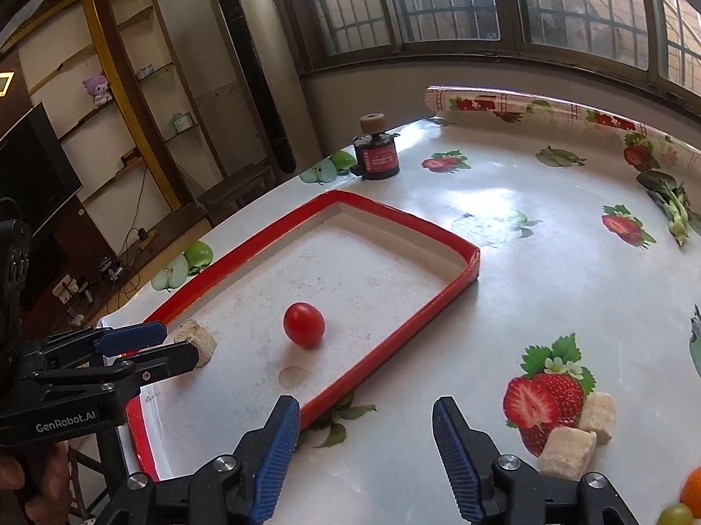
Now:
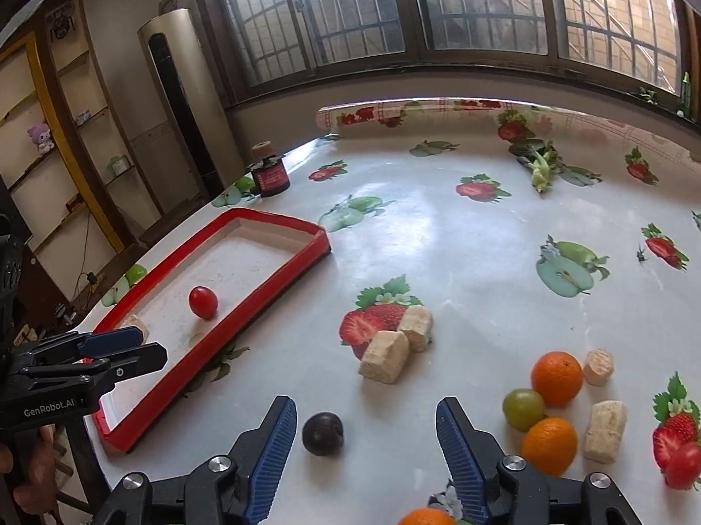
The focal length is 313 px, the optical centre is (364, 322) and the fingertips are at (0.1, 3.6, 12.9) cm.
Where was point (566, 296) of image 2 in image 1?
out of view
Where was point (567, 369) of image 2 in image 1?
out of view
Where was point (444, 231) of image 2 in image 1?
[605, 279]
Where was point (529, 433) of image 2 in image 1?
out of view
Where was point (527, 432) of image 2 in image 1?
out of view
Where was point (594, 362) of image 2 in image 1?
out of view
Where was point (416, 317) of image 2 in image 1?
[606, 412]
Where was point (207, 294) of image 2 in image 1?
[312, 314]
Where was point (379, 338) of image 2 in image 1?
[570, 440]
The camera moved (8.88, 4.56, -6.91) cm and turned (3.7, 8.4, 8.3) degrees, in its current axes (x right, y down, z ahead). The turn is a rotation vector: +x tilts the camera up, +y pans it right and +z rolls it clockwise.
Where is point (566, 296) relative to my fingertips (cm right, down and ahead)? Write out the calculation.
Same point in image 1: out of view, so can't triangulate
Estimated depth ≈ 23.1 cm
Right of the camera ≈ 17.7 cm
Down from the camera ≈ -2.3 cm
From the fingertips = (right, down, depth) - fingertips = (17.7, -2.3, 23.1) - (0.1, 3.6, 12.9) = (17.6, -5.9, 10.2) cm
Would closing now pinch that exact spot? no
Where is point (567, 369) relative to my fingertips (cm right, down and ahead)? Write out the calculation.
Same point in image 1: out of view, so can't triangulate
Estimated depth ≈ 16.0 cm
Right of the camera ≈ 12.4 cm
Down from the camera ≈ 2.8 cm
From the fingertips = (right, down, depth) - fingertips = (12.4, 2.8, 16.0) - (0.1, 3.6, 12.9) = (12.3, -0.8, 3.1) cm
Would closing now pinch that exact spot? no
